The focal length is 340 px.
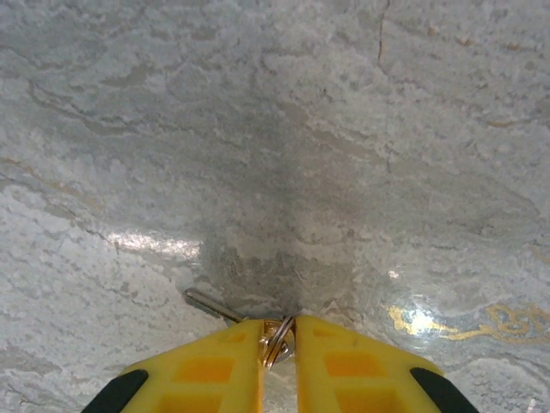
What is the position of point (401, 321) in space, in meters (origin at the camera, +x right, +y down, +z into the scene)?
(0.034, 0.032, 0.092)

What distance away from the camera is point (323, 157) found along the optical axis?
0.082 metres

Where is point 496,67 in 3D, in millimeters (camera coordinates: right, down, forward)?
(50, -31, 76)

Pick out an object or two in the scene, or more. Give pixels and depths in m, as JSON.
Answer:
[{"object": "key", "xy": [209, 304], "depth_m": 0.094}]

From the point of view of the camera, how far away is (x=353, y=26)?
0.075 meters

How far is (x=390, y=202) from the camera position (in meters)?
0.084

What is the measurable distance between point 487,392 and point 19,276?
0.455 ft

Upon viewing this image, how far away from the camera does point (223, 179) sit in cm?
8.5

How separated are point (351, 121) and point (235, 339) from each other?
0.058 metres

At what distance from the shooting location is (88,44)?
0.259ft

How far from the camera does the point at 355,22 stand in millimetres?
75

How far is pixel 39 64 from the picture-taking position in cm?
8.1

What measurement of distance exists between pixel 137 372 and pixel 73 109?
6.4cm

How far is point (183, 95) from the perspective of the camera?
8.1 centimetres

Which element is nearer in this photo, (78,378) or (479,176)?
(479,176)

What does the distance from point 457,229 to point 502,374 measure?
0.047m

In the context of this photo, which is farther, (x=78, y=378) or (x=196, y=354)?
(x=78, y=378)
